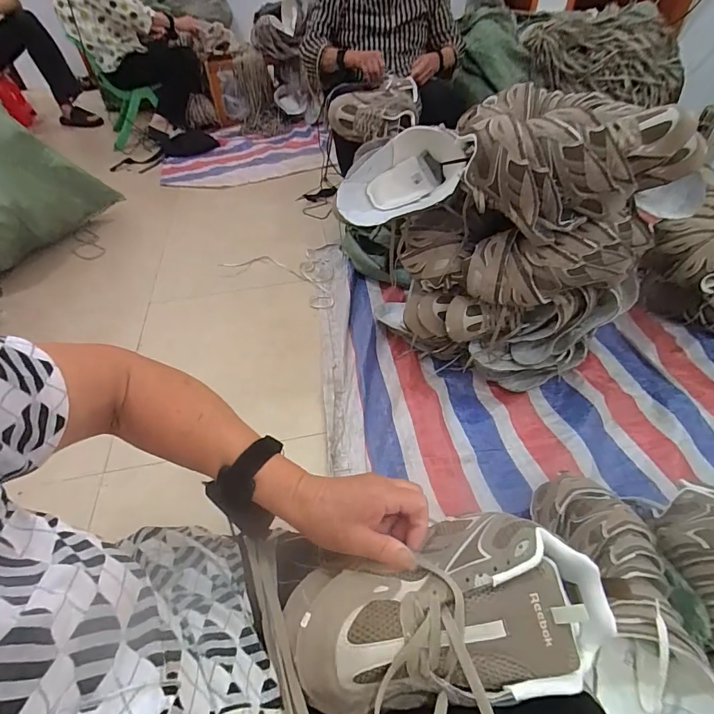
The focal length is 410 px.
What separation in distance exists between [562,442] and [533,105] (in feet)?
2.410

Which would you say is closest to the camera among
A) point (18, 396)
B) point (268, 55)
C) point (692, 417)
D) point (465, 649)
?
point (18, 396)

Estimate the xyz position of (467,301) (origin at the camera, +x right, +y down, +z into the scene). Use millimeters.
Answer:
(241, -122, 887)

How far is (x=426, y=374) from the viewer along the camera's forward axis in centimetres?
102.9

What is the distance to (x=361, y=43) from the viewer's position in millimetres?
1372

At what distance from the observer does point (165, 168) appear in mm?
2050

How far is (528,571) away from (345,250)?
47.39 inches

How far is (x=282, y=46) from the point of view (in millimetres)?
2084

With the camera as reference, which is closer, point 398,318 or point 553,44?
point 398,318

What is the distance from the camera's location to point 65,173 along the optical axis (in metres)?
1.510

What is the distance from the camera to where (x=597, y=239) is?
2.528 ft

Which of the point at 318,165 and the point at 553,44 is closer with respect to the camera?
the point at 553,44

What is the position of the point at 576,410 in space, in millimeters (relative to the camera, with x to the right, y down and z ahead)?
(512, 124, 951)

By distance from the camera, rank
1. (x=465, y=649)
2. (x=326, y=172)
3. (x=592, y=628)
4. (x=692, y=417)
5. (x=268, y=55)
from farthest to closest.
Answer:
(x=268, y=55) > (x=326, y=172) > (x=692, y=417) > (x=592, y=628) > (x=465, y=649)

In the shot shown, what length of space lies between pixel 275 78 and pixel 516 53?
53.52 inches

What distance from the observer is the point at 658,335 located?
3.570 ft

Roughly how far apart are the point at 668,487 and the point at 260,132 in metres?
2.463

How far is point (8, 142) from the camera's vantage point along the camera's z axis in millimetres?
1223

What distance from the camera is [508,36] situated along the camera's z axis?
152.7 centimetres

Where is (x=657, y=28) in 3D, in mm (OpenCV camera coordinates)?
(1093, -1194, 1481)

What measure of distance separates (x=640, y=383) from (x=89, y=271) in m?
1.842

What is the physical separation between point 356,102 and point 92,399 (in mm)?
1182

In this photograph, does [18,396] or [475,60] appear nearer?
[18,396]
